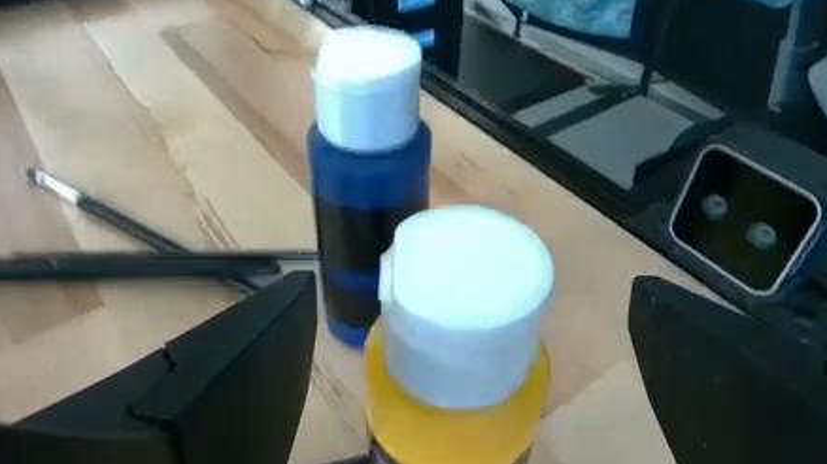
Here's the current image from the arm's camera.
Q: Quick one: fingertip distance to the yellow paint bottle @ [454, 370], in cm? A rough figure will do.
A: Around 2 cm
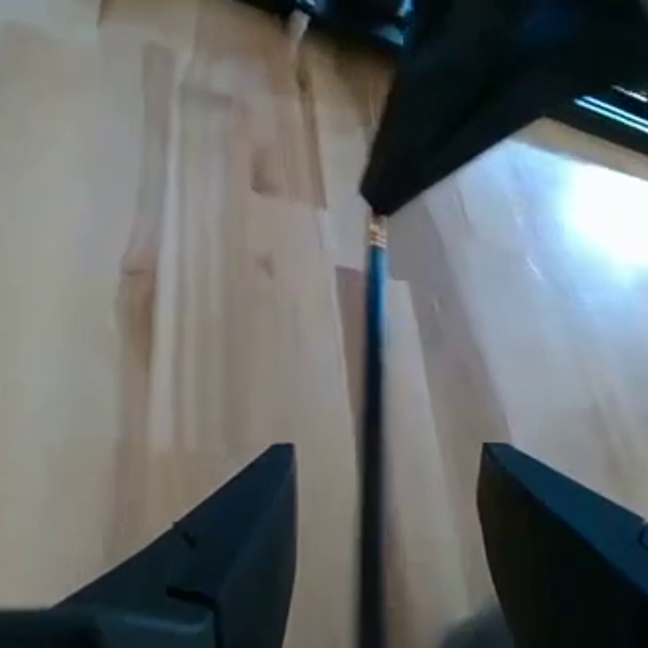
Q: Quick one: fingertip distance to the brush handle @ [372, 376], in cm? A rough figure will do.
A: Around 19 cm
